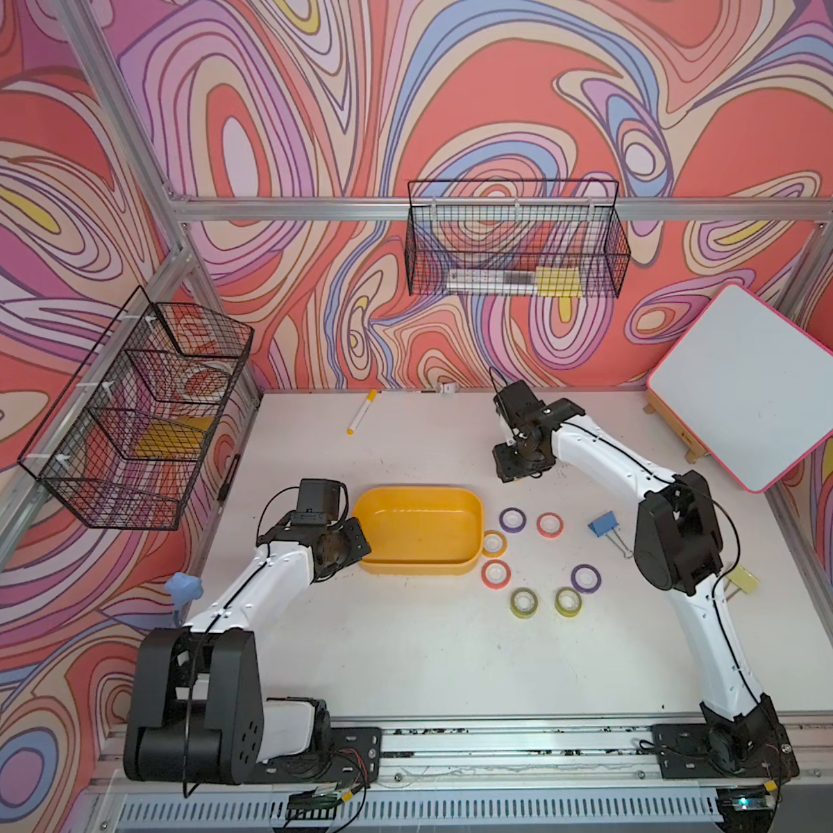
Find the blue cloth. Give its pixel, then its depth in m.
(184, 589), 0.670 m
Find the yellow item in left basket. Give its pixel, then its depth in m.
(174, 436), 0.725 m
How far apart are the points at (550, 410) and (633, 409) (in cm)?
52.7
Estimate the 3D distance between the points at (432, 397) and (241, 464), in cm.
45.4
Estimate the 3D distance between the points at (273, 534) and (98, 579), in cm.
34.9
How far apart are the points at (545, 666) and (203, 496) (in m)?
0.755
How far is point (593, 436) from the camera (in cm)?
69.1
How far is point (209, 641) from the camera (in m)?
0.451
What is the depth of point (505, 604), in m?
0.895
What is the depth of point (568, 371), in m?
1.229
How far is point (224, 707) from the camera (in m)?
0.418
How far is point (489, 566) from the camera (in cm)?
93.4
